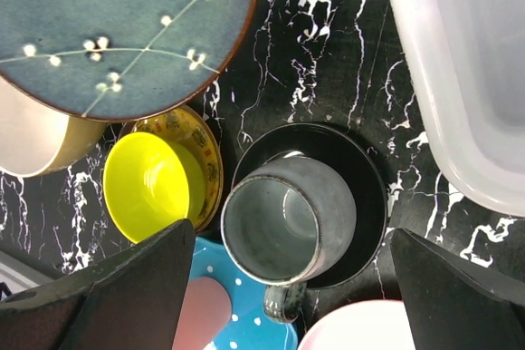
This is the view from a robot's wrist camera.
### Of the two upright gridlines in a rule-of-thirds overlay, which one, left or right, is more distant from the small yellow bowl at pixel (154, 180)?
right

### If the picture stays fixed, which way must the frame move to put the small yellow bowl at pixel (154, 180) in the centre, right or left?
left

